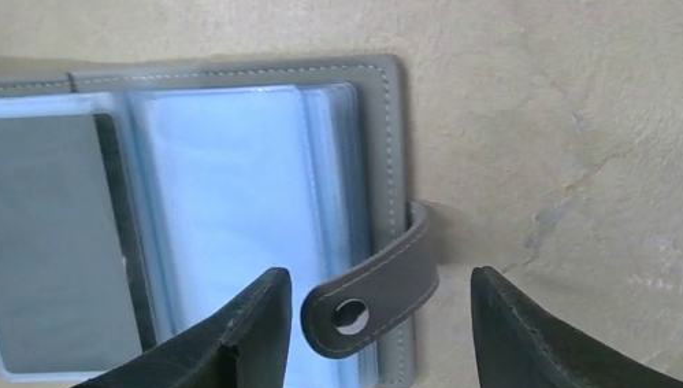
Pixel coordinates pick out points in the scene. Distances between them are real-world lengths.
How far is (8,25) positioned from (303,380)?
0.143 metres

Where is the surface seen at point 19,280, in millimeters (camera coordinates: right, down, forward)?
(-103, 28, 198)

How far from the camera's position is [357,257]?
0.174 metres

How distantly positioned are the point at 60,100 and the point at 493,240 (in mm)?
132

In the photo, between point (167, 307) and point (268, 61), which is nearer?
point (268, 61)

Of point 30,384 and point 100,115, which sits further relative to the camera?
point 30,384

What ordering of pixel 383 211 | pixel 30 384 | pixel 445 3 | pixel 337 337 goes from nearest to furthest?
pixel 337 337 → pixel 445 3 → pixel 383 211 → pixel 30 384

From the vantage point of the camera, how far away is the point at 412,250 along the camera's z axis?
0.150 meters

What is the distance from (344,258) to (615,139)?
0.081 m

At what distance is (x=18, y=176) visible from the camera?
187mm

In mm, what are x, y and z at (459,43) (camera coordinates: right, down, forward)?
(31, -39, 156)

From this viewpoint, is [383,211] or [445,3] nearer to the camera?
[445,3]

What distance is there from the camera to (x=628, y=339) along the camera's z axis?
165 mm

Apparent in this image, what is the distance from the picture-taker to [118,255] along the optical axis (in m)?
0.191

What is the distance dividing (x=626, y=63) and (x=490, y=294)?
0.072 m

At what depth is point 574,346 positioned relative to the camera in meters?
0.090

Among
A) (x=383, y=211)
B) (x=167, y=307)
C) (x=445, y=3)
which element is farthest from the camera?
(x=167, y=307)

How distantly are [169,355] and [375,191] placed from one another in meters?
0.094

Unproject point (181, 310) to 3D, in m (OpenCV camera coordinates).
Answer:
(-0.052, 0.038, 0.196)

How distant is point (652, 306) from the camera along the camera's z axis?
0.160 metres

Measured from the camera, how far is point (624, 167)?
152mm

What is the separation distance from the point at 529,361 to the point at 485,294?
36 millimetres

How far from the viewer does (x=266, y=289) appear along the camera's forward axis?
0.124m
